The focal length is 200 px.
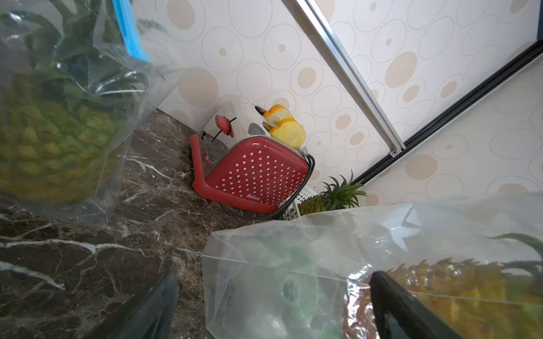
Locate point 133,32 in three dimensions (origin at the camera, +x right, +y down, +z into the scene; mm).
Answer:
(-87, -81, 126)

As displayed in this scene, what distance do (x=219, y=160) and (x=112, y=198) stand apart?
182 millimetres

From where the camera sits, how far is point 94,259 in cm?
24.5

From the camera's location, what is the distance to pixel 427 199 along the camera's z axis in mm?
749

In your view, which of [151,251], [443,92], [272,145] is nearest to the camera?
[151,251]

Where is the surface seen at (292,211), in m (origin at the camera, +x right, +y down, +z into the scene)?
(0.059, 0.114, 0.574)

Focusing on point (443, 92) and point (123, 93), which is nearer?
point (123, 93)

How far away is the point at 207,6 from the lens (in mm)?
452

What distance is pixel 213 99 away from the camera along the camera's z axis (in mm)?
585

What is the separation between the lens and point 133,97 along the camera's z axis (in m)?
0.18

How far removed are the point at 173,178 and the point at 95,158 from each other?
0.20 meters

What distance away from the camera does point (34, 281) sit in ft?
0.66

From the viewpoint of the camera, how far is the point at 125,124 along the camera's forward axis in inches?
8.19

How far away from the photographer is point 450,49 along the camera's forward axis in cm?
64.2

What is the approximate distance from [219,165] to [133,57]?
0.968ft

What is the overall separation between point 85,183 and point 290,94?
54.0 cm

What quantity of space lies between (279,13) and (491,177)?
2.648ft

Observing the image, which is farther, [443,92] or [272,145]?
[443,92]

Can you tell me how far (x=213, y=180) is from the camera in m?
0.42

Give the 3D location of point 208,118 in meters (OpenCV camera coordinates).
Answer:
(-0.197, -0.149, 0.617)

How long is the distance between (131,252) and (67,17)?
256 millimetres

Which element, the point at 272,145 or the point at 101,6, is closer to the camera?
the point at 101,6

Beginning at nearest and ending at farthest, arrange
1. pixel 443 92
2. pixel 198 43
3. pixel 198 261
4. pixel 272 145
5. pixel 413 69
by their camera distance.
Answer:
1. pixel 198 261
2. pixel 272 145
3. pixel 198 43
4. pixel 413 69
5. pixel 443 92
